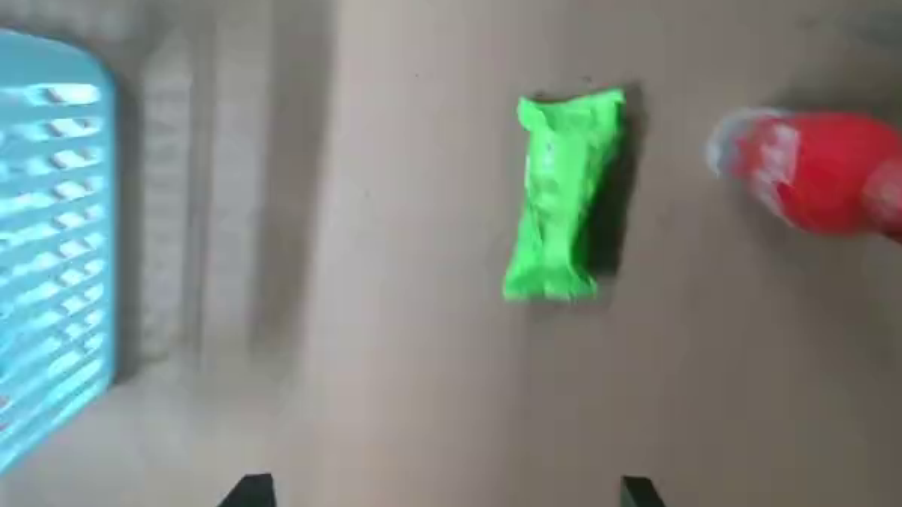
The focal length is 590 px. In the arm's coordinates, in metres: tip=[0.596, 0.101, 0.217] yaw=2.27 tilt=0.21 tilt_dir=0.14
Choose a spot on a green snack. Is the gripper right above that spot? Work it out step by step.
Green snack: at (563, 196)
Where the gripper would land: (508, 269)
Offset right in the image ≈ 0.031 m
Offset up in the image ≈ 0.047 m
Image right, in the arm's axes = (cos(yaw), sin(yaw)) = (cos(2.27), sin(2.27)) = (-0.644, 0.765)
Image up, in the arm's axes = (-sin(yaw), cos(yaw)) = (-0.765, -0.644)
Move = offset right * image right + offset up * image up = 0.031 * (-0.644, 0.765) + 0.047 * (-0.765, -0.644) = (-0.056, -0.007) m
New position = tip + move = (0.596, 0.101) + (-0.056, -0.007) = (0.540, 0.094) m
Distance to move = sqrt((-0.056)^2 + (-0.007)^2) = 0.056 m
Lined up (within 0.02 m)? 0.056 >= 0.02, so no
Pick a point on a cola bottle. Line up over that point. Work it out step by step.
Cola bottle: at (844, 193)
Where the gripper would land: (508, 269)
Offset right in the image ≈ 0.136 m
Offset up in the image ≈ 0.062 m
Image right, in the arm's axes = (cos(yaw), sin(yaw)) = (cos(2.27), sin(2.27)) = (-0.644, 0.765)
Image up, in the arm's axes = (-sin(yaw), cos(yaw)) = (-0.765, -0.644)
Move = offset right * image right + offset up * image up = 0.136 * (-0.644, 0.765) + 0.062 * (-0.765, -0.644) = (-0.135, 0.064) m
New position = tip + move = (0.596, 0.101) + (-0.135, 0.064) = (0.461, 0.165) m
Distance to move = sqrt((-0.135)^2 + 0.064^2) = 0.149 m
Lined up already (within 0.02 m)? 0.149 >= 0.02, so no
